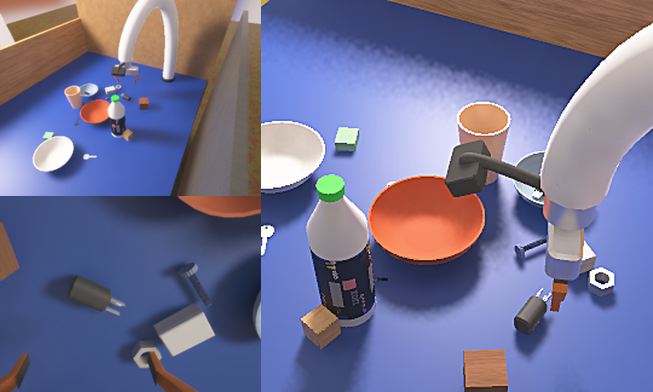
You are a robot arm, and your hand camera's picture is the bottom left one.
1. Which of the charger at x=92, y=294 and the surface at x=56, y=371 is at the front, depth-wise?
charger at x=92, y=294
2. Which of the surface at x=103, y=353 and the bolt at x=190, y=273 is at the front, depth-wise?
bolt at x=190, y=273
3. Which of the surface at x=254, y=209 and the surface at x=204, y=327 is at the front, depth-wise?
surface at x=254, y=209
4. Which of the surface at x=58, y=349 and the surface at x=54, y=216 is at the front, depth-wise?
surface at x=54, y=216
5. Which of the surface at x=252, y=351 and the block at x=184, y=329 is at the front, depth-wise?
block at x=184, y=329
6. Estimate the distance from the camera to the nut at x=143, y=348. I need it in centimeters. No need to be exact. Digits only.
26
